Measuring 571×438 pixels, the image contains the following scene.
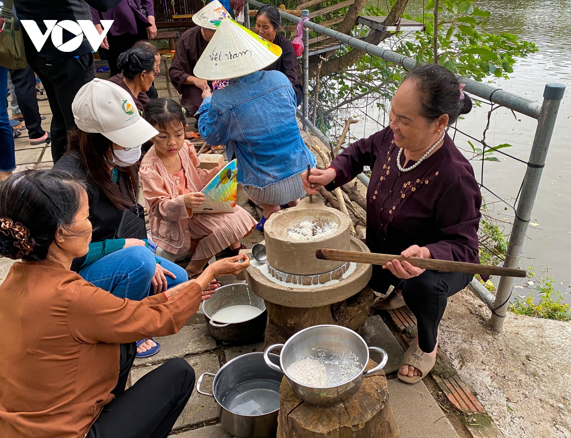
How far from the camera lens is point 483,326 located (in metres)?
2.67

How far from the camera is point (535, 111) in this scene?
2045 millimetres

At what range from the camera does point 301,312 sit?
2.37 m

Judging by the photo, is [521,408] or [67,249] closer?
[67,249]

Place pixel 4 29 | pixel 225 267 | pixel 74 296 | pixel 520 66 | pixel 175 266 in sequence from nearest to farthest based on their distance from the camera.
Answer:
pixel 74 296, pixel 225 267, pixel 175 266, pixel 4 29, pixel 520 66

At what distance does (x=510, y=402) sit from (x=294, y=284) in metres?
1.20

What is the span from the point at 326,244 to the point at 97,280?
1.15 m

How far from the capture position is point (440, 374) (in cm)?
240

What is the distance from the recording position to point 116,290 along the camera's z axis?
228 cm

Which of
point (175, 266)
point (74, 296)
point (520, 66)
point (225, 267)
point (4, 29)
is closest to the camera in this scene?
point (74, 296)

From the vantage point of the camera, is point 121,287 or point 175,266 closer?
point 121,287

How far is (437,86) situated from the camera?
198 centimetres

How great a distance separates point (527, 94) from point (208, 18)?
237 inches

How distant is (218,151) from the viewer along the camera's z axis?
5.23m

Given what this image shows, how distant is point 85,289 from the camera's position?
1.56 metres

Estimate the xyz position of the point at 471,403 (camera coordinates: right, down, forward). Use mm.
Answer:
(912, 908, 2205)

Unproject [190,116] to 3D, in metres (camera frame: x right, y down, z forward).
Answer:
(-1.38, -1.48, 6.48)

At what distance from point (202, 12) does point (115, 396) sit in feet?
12.4

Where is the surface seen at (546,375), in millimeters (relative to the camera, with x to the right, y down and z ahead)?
(1351, 813, 2326)

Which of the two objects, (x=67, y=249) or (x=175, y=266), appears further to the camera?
(x=175, y=266)

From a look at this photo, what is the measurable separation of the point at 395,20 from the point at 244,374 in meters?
5.04

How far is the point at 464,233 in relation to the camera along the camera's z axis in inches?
82.1

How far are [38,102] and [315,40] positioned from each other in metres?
4.65
